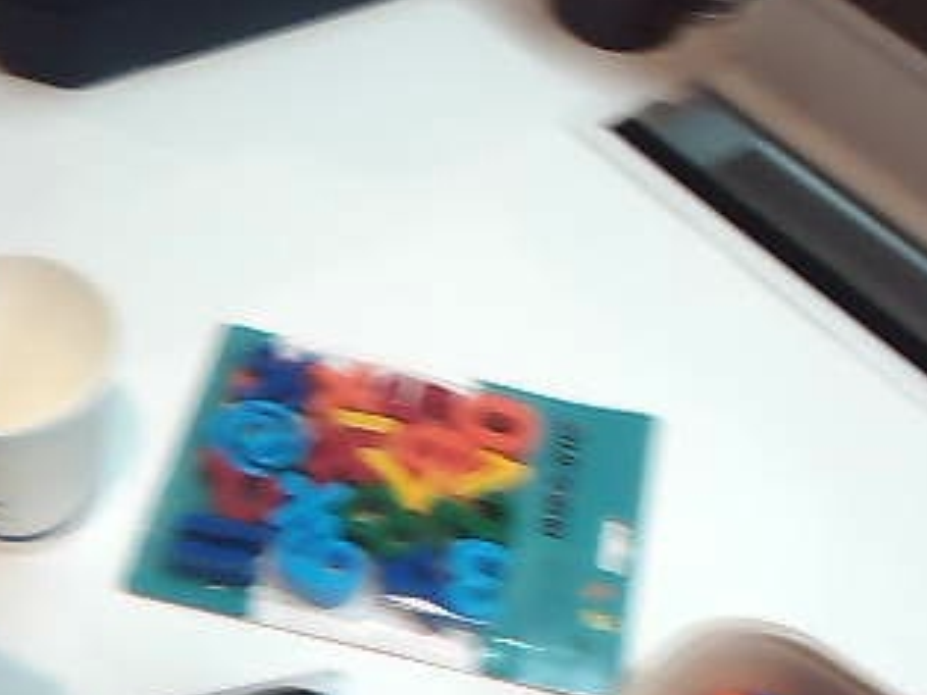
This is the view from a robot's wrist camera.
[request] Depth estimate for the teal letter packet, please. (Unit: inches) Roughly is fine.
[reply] I'd say 19 inches.
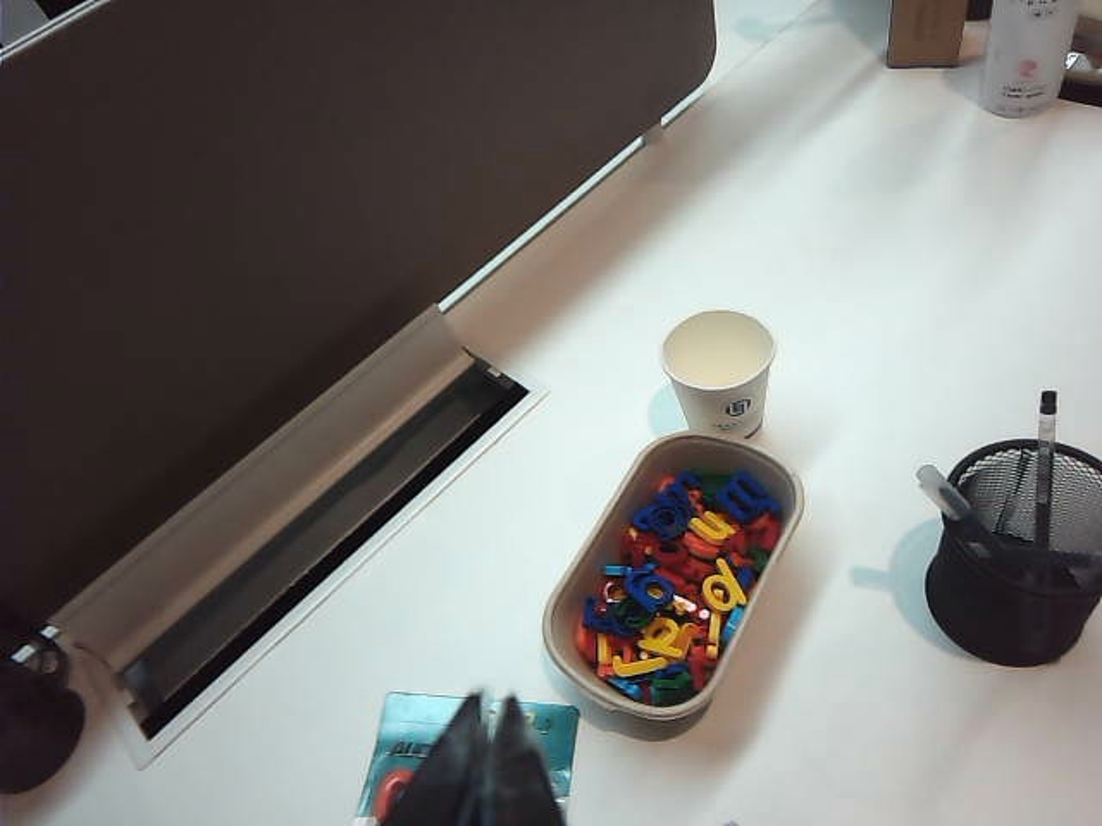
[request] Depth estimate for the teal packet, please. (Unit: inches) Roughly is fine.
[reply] I'd say 19 inches.
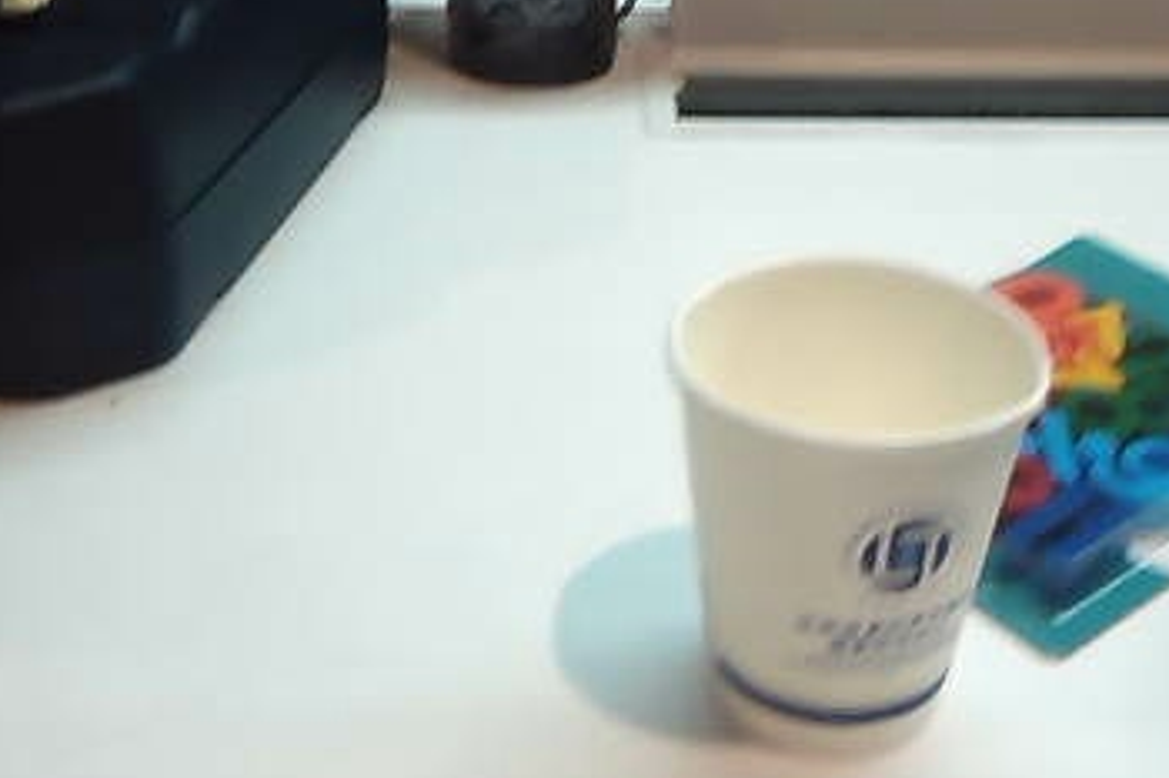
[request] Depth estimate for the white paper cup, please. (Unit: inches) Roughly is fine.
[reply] I'd say 11 inches.
